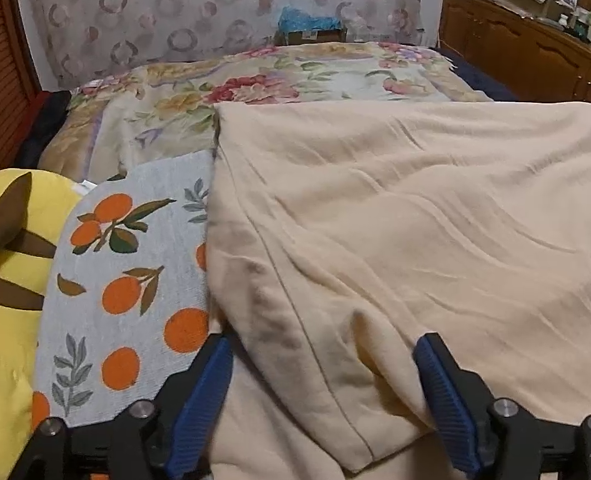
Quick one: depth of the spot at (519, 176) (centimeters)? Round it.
18 cm

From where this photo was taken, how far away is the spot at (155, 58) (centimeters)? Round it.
159 cm

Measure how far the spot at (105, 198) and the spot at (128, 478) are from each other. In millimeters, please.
179 mm

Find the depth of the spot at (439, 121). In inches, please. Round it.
8 in

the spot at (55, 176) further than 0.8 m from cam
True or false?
False

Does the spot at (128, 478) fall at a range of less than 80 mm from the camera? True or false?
True

